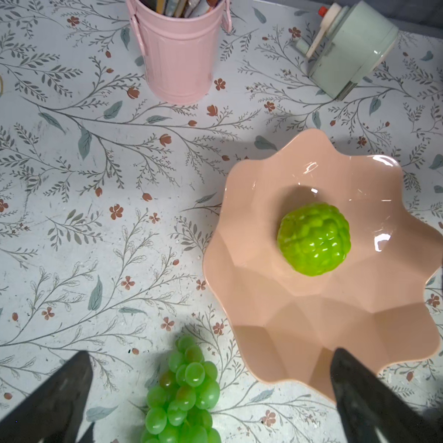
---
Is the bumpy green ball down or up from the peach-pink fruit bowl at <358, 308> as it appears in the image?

up

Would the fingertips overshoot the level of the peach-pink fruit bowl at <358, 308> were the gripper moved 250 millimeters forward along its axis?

yes

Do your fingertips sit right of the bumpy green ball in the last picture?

no

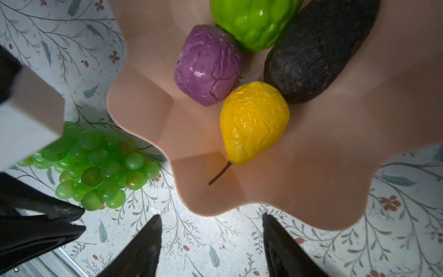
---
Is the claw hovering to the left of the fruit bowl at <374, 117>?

yes

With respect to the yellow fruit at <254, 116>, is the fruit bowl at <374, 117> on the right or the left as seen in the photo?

right

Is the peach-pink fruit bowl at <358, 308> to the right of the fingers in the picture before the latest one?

yes

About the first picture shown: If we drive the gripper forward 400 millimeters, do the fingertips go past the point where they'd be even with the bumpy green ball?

yes

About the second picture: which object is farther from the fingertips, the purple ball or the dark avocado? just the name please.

the dark avocado

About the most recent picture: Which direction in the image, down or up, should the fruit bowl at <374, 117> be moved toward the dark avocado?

up

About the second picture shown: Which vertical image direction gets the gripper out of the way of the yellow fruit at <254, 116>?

down

